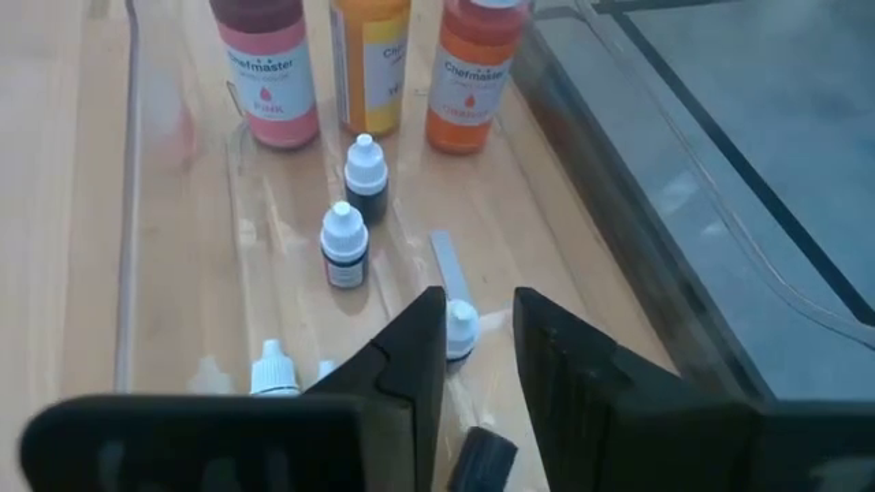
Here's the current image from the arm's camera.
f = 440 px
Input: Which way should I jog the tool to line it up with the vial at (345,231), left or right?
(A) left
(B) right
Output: (A)
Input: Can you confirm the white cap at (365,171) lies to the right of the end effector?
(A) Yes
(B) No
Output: (B)
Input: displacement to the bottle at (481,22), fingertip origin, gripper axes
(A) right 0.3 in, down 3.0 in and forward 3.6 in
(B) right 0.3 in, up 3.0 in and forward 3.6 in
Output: (B)
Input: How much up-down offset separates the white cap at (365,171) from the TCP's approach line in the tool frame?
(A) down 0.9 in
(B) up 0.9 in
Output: (B)
